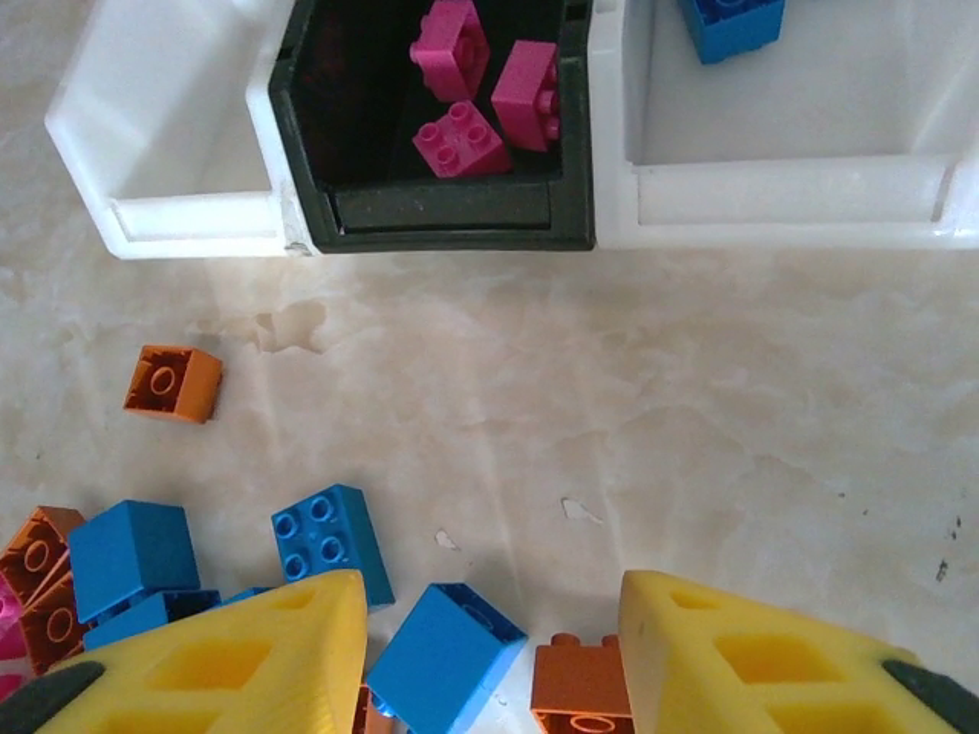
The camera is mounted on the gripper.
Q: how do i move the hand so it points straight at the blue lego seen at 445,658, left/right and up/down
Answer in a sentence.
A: Lining the jaws up with the blue lego seen at 445,658 requires a translation of 14mm left and 89mm down.
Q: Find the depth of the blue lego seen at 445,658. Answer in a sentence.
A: Relative to the camera, the blue lego seen at 445,658 sits at a depth of 187mm.
